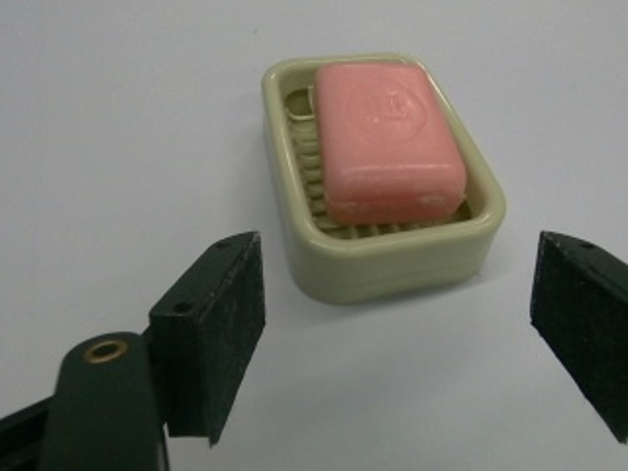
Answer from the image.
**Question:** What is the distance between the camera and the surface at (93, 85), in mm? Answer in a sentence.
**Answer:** The depth of the surface at (93, 85) is 253 millimetres.

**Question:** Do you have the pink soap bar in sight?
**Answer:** Yes

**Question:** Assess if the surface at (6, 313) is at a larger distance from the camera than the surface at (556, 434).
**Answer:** Yes

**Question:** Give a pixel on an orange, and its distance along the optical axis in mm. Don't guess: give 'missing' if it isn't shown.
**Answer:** missing

